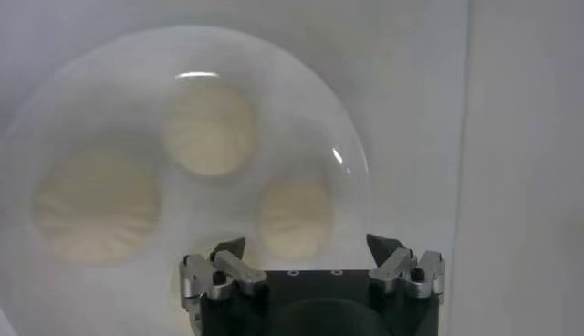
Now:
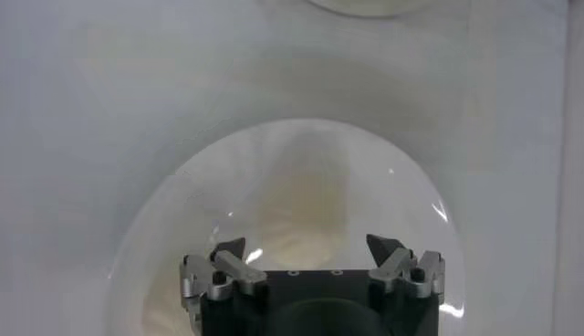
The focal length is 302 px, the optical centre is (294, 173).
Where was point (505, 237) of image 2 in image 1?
[412, 167]
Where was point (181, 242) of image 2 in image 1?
[81, 139]
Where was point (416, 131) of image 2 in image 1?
[330, 59]
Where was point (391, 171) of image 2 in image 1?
[301, 88]
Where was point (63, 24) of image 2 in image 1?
out of view
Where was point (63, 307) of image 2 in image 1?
out of view
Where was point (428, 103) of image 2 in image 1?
[342, 35]
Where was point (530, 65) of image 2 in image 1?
[437, 13]
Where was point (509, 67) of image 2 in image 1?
[418, 12]
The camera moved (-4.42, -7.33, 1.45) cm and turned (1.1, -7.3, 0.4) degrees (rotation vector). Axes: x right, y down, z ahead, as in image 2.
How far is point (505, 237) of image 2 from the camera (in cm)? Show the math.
Match in image 1: (412, 167)
Lens distortion: small
Without the rotation = (412, 167) rotated by (-1.1, 7.3, -0.4) degrees = (459, 172)
Disparity in y = 172 - 237 = -65 px
Pixels from centre = 172 - 173 = -1 px
Depth = (focal length * move down - pixels from centre * move ahead) / disparity = (302 * (-7.33) - (-1) * 1.45) / (-65) = (-2213.66 - (-1.45)) / (-65) = -2212.21 / (-65) = 34.0 cm
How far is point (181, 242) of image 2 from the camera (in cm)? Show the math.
Match in image 1: (81, 139)
Lens distortion: small
Without the rotation = (81, 139) rotated by (-1.1, 7.3, -0.4) degrees = (134, 148)
Disparity in y = 148 - 242 = -94 px
Pixels from centre = 148 - 173 = -25 px
Depth = (focal length * move down - pixels from centre * move ahead) / disparity = (302 * (-7.33) - (-25) * 1.45) / (-94) = (-2213.66 - (-36.25)) / (-94) = -2177.41 / (-94) = 23.2 cm
